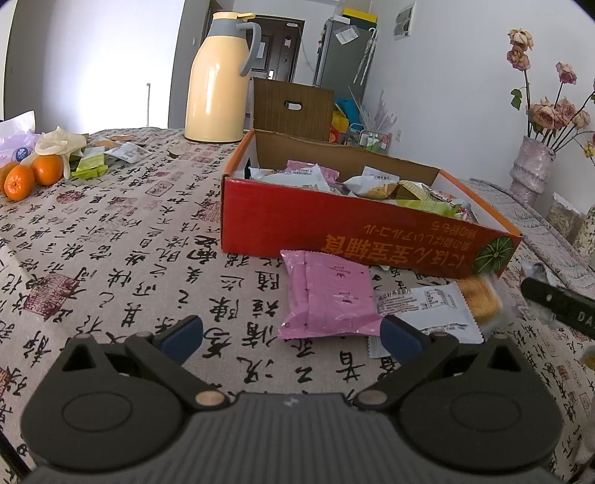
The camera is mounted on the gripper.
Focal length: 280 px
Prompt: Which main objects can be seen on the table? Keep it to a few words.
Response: Jug, boxes, wrapped packets, oranges, vase of flowers

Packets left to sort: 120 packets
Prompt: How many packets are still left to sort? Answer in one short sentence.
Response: There are 120 packets left to sort.

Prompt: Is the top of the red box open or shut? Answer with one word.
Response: Open

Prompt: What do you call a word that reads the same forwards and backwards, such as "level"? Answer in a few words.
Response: A palindrome

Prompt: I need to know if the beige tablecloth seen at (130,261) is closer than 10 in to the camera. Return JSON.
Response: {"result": true}

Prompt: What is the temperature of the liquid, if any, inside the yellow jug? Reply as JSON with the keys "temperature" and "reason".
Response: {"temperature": null, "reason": "can't tell from a photo"}

